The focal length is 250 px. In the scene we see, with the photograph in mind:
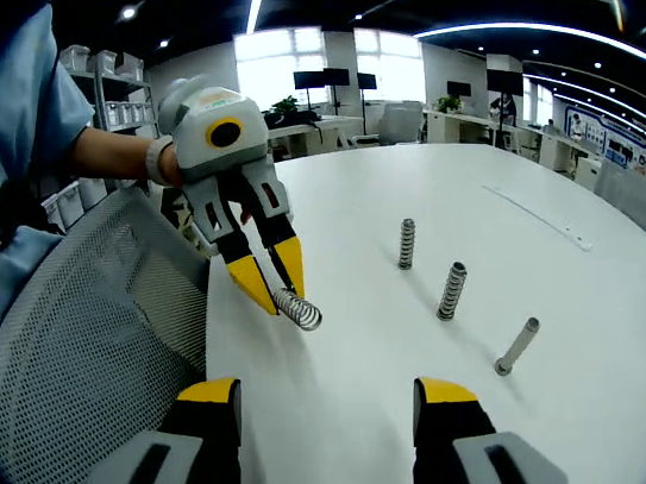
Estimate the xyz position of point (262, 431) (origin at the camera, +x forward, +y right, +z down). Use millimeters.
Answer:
(140, -45, 135)

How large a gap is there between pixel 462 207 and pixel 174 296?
0.477 metres

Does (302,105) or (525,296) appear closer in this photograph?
(525,296)

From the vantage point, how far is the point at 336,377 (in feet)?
0.578

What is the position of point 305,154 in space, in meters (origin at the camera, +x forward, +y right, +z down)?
(2.824, -0.211, -1.037)

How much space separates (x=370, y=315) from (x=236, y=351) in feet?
0.428

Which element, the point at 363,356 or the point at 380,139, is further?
the point at 380,139

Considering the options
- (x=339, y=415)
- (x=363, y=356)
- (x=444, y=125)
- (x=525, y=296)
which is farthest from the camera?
(x=444, y=125)

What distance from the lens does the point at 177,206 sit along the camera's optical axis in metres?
1.660

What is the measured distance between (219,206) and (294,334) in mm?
130

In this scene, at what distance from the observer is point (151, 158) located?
21.3 centimetres

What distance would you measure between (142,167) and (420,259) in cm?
35.1

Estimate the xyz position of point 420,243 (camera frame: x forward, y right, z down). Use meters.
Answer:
(0.320, 0.131, 0.000)

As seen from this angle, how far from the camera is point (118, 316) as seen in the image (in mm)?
184

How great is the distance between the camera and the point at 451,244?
0.311m

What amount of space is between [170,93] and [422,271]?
30.5 cm

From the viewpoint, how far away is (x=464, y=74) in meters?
4.214

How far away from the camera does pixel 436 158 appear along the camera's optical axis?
69.7cm

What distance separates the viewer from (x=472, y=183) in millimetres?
507

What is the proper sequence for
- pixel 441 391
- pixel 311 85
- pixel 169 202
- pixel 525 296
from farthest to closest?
1. pixel 311 85
2. pixel 169 202
3. pixel 525 296
4. pixel 441 391

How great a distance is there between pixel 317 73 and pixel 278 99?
0.814 metres

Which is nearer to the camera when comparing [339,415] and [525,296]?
[339,415]

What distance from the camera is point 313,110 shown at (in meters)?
4.136
